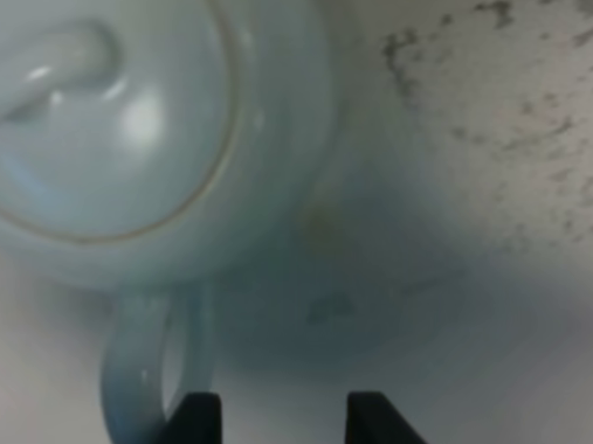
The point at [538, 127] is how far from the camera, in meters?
0.162m

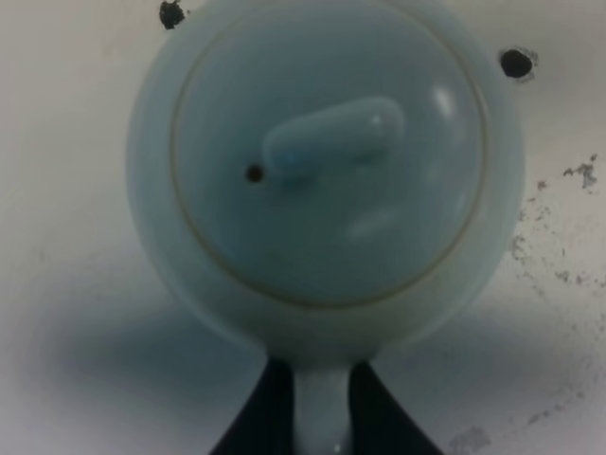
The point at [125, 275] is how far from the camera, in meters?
0.160m

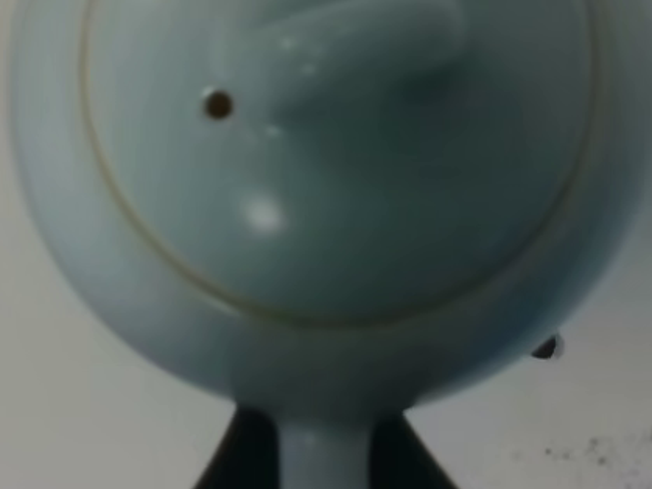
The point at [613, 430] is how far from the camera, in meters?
0.226m

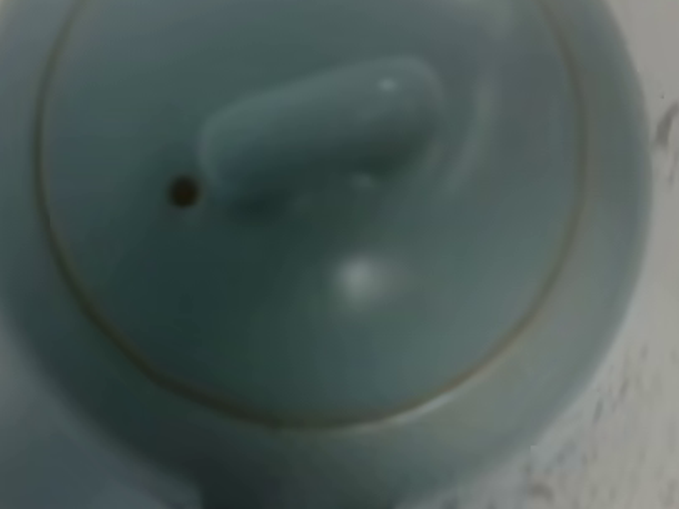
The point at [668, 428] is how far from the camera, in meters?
0.231m

